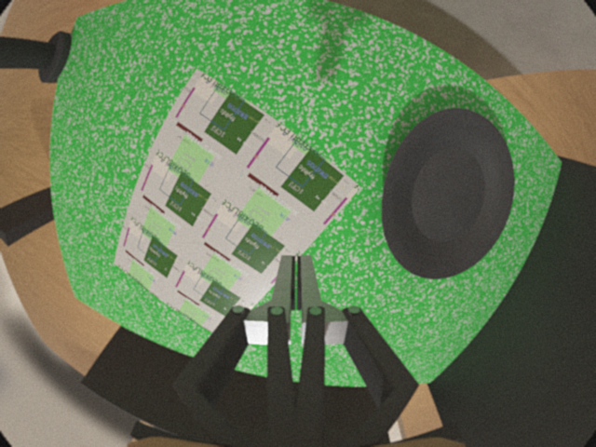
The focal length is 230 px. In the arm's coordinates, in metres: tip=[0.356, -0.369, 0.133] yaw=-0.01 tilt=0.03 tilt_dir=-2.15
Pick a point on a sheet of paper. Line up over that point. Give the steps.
Sheet of paper: pixel (223, 204)
Where the gripper would land: (298, 210)
Gap right in the picture ≈ -0.078 m
Gap up in the picture ≈ 0.006 m
Picture right, in the arm's axes = (cos(yaw), sin(yaw)) = (cos(-0.01), sin(-0.01)) = (1.000, -0.010)
Picture up, in the arm's axes = (-sin(yaw), cos(yaw)) = (0.010, 1.000)
Move = gap right × picture right + gap up × picture up = -0.078 × (1.000, -0.010) + 0.006 × (0.010, 1.000) = (-0.078, 0.007) m
Target = tip + move = (0.356, -0.369) + (-0.078, 0.007) = (0.278, -0.362) m
Distance to move = √((-0.078)² + 0.007²) = 0.078 m
Lined up to begin with (within 0.02 m)? 0.078 ≥ 0.02, so no
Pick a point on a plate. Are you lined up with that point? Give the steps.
Plate: pixel (447, 194)
Where the gripper would land: (298, 210)
Gap right in the picture ≈ 0.170 m
Gap up in the picture ≈ 0.024 m
Picture right, in the arm's axes = (cos(yaw), sin(yaw)) = (cos(-0.01), sin(-0.01)) = (1.000, -0.010)
Picture up, in the arm's axes = (-sin(yaw), cos(yaw)) = (0.010, 1.000)
Move = gap right × picture right + gap up × picture up = 0.170 × (1.000, -0.010) + 0.024 × (0.010, 1.000) = (0.170, 0.022) m
Target = tip + move = (0.356, -0.369) + (0.170, 0.022) = (0.526, -0.347) m
Distance to move = √(0.170² + 0.022²) = 0.171 m
Lined up (within 0.02 m)? 0.171 ≥ 0.02, so no
